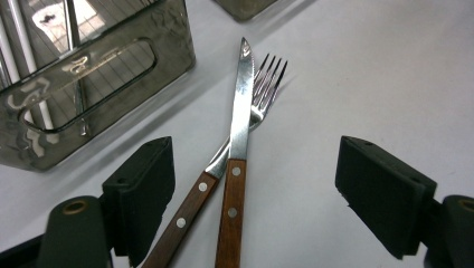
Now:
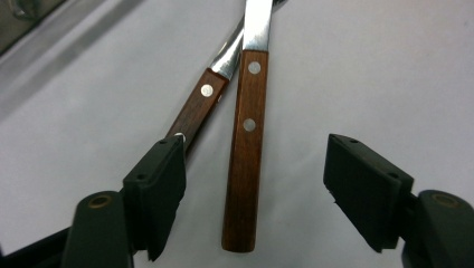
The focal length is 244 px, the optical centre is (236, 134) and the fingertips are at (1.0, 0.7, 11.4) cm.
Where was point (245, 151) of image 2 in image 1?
[229, 232]
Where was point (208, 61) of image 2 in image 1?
[204, 166]
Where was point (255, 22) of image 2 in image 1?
[237, 139]
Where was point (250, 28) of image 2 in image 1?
[234, 143]
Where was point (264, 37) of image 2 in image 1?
[243, 149]
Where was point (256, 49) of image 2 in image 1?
[238, 158]
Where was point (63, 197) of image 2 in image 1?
out of view
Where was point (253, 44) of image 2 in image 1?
[235, 154]
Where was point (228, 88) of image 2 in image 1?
[218, 185]
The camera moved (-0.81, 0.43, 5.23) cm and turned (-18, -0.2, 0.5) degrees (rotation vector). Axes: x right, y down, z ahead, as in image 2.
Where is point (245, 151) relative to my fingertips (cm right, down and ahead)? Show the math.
In image 1: (229, 232)
Lens distortion: small
With the camera's turn undone = (229, 232) rotated by (18, 0.2, -0.5) degrees = (231, 151)
Parallax in x = 231 − 245 = -14 px
Pixels from centre = 231 − 236 = -5 px
Depth = (focal length × move right − pixels from centre × move ahead) / parallax = (244 × (-0.81) − (-5) × 5.23) / (-14) = (-197.64 − (-26.15)) / (-14) = -171.49 / (-14) = 12.2 cm
Right of the camera = (x − centre x) × depth / focal length = (245 − 236) × 12.2 / 244 = 0.5 cm
Down from the camera = (y − centre y) × depth / focal length = (151 − 134) × 12.2 / 244 = 0.8 cm
Offset = (right, down, depth) − fingertips = (0.5, 0.8, 12.2) − (1.0, 0.7, 11.4) = (-0.5, 0.1, 0.8) cm
Would closing now pinch that exact spot? maybe
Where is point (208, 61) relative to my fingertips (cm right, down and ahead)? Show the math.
In image 1: (204, 166)
Lens distortion: small
With the camera's turn undone = (204, 166) rotated by (18, 0.2, -0.5) degrees = (205, 89)
Parallax in y = 89 − 61 = 28 px
Pixels from centre = 89 − 134 = -45 px
Depth = (focal length × move down − pixels from centre × move ahead) / parallax = (244 × 0.43 − (-45) × 5.23) / 28 = (104.92 − (-235.35)) / 28 = 340.27 / 28 = 12.2 cm
Right of the camera = (x − centre x) × depth / focal length = (208 − 236) × 12.2 / 244 = -1.4 cm
Down from the camera = (y − centre y) × depth / focal length = (61 − 134) × 12.2 / 244 = -3.6 cm
Offset = (right, down, depth) − fingertips = (-1.4, -3.6, 12.2) − (1.0, 0.7, 11.4) = (-2.4, -4.3, 0.8) cm
Would closing now pinch that exact spot? no
